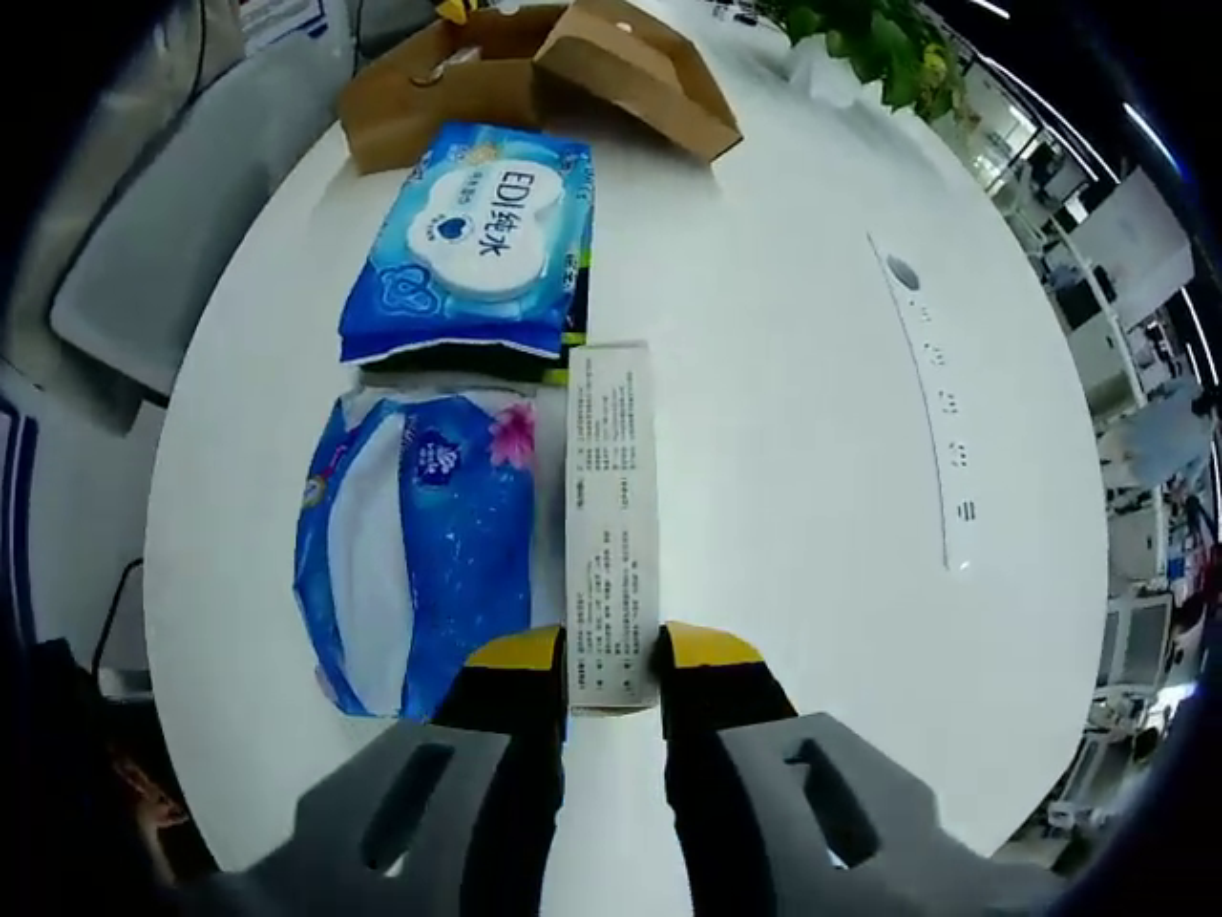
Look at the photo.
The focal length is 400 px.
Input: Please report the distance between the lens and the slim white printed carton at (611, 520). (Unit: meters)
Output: 0.113 meters
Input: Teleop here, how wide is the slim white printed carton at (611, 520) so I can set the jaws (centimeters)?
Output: 2.6 centimeters
